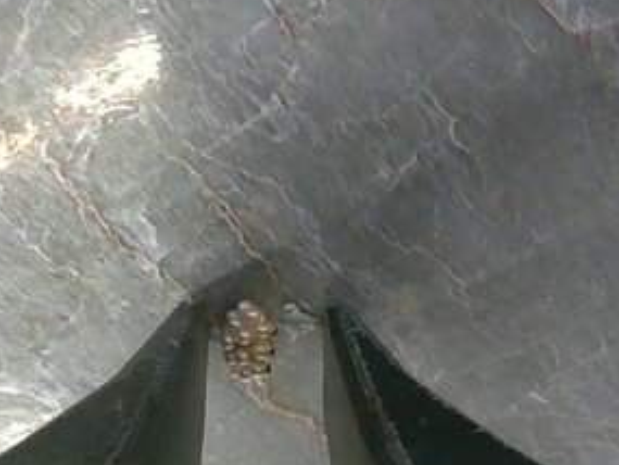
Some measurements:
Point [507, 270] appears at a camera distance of 5.8 inches.
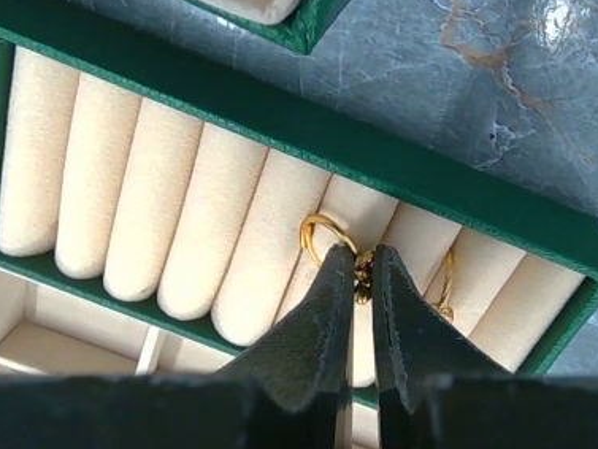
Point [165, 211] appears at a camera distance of 6.5 inches.
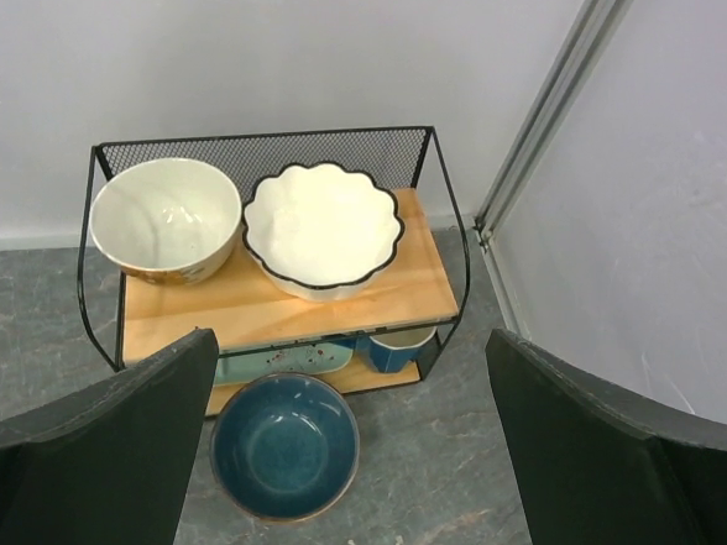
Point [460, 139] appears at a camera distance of 23.7 inches.
